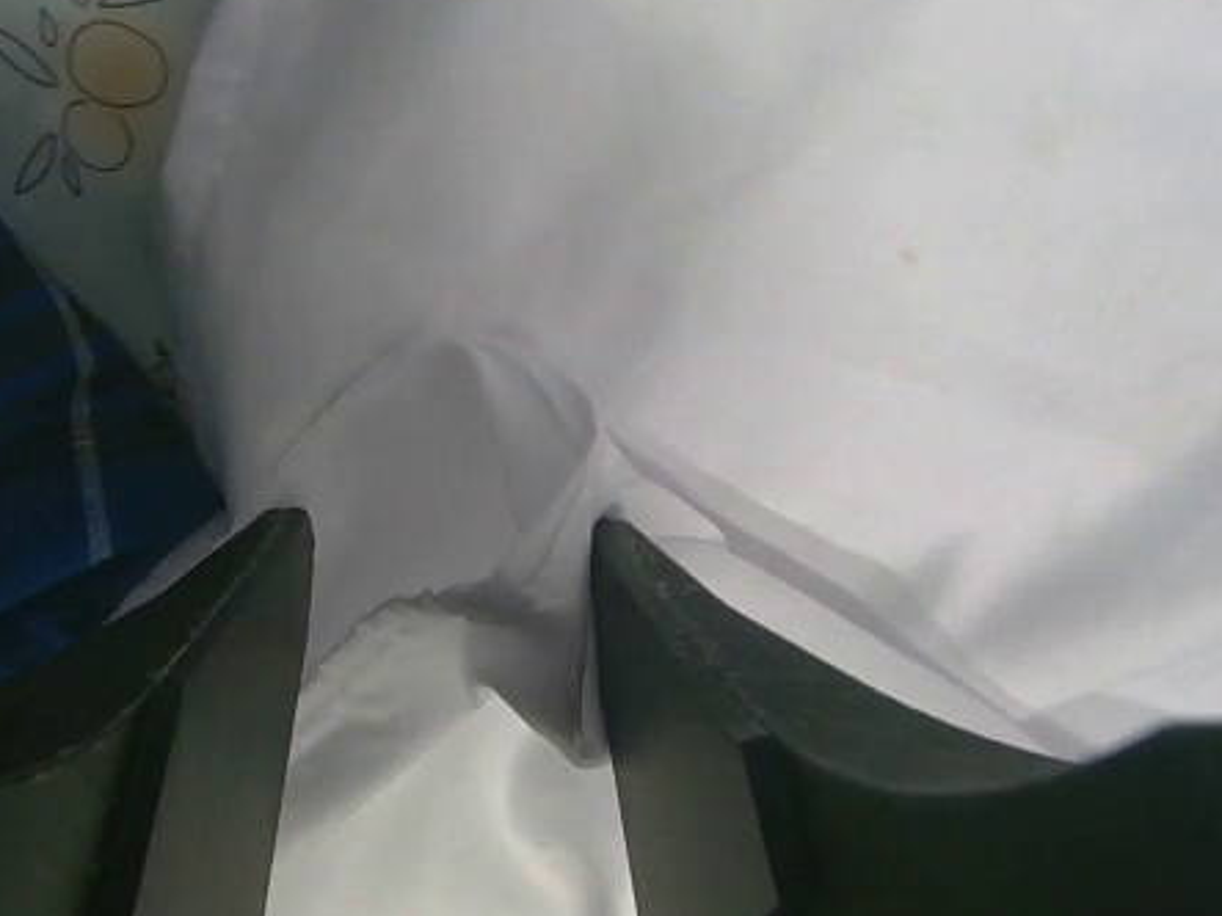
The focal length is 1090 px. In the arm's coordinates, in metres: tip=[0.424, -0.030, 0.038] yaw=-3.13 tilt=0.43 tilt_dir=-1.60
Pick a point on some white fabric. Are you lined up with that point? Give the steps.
White fabric: pixel (804, 153)
Where the gripper would land: (445, 515)
Error right in the picture ≈ 0.048 m
Error up in the picture ≈ 0.050 m
Picture right, in the arm's axes = (cos(yaw), sin(yaw)) = (cos(-3.13), sin(-3.13)) = (-1.000, -0.012)
Picture up, in the arm's axes = (-sin(yaw), cos(yaw)) = (0.012, -1.000)
Move = error right × picture right + error up × picture up = 0.048 × (-1.000, -0.012) + 0.050 × (0.012, -1.000) = (-0.047, -0.051) m
Goal = tip + move = (0.424, -0.030) + (-0.047, -0.051) = (0.377, -0.081) m
Length of the move = √((-0.047)² + (-0.051)²) = 0.069 m
Lined up (within 0.02 m)? 0.069 ≥ 0.02, so no
